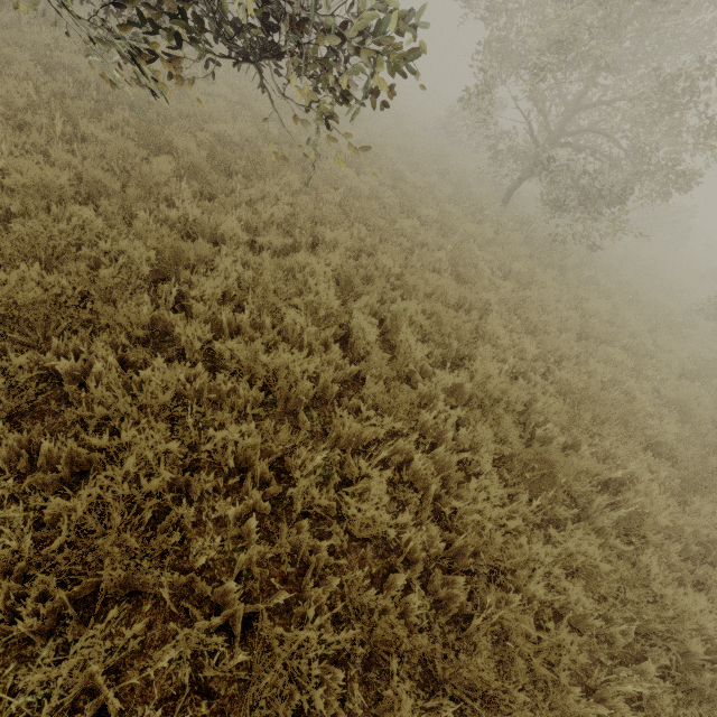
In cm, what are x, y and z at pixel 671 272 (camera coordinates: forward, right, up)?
(1805, 1576, 431)

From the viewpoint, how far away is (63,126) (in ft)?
19.2

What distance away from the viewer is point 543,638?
2.88 m

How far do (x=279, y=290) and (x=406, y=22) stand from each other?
308 cm

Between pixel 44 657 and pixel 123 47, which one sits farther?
pixel 123 47

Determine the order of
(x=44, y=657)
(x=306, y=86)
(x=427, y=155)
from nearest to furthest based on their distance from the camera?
(x=44, y=657)
(x=306, y=86)
(x=427, y=155)

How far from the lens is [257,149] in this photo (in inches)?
348

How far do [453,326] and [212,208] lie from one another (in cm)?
424

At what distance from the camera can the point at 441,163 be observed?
15.5 metres

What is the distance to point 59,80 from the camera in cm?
671

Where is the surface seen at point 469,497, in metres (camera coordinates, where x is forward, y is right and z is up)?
(3.52, 1.09, -1.37)

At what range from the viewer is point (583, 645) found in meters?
3.23

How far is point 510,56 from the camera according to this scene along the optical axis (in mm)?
11477

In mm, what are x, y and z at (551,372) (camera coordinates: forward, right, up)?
(6367, 3432, -249)

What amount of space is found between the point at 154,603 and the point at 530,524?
3521 mm

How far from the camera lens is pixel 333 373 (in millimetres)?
4121

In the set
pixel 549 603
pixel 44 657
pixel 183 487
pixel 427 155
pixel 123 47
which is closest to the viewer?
pixel 44 657

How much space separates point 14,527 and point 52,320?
178 cm

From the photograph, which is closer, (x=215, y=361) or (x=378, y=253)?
(x=215, y=361)

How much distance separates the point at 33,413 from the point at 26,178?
3.05 meters

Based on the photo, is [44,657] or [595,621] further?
[595,621]

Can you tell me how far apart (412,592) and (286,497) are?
1338mm

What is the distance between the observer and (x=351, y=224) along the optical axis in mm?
7809
